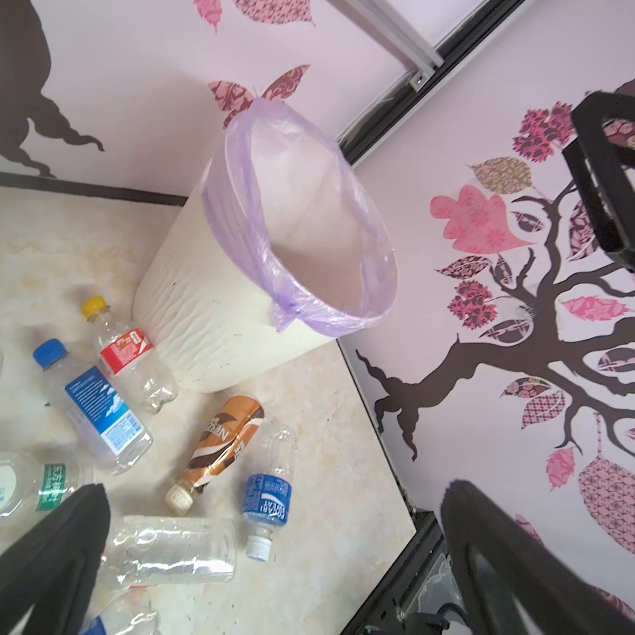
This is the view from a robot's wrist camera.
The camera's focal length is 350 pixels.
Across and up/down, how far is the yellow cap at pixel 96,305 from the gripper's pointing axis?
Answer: Move 220 mm left and 118 mm down.
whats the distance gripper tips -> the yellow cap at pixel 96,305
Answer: My estimate: 424 mm.
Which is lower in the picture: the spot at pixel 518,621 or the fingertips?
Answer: The spot at pixel 518,621 is lower in the picture.
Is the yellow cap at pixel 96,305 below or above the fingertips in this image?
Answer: In the image, the yellow cap at pixel 96,305 is above the fingertips.
